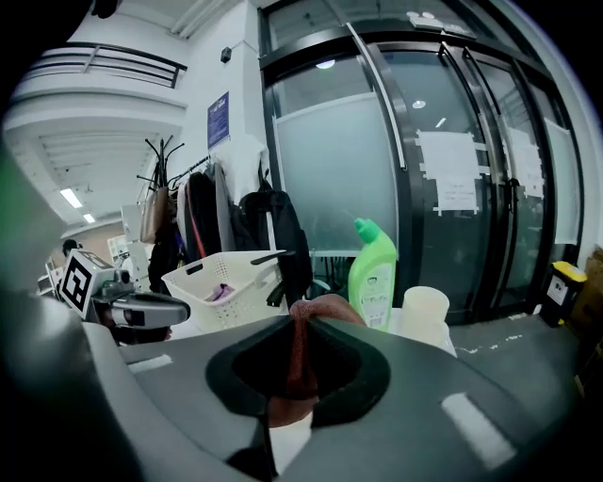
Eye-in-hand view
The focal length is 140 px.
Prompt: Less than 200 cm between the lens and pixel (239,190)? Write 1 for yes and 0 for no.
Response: 1

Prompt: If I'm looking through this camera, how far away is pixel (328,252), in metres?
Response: I'd say 1.171 m.

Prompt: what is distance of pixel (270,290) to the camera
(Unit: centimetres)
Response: Depth: 30.8 cm.

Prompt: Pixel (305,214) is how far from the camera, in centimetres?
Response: Its depth is about 117.5 cm.

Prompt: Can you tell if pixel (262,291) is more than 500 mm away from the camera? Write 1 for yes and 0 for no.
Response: 0

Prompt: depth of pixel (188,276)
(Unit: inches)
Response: 16.7 in, roughly.

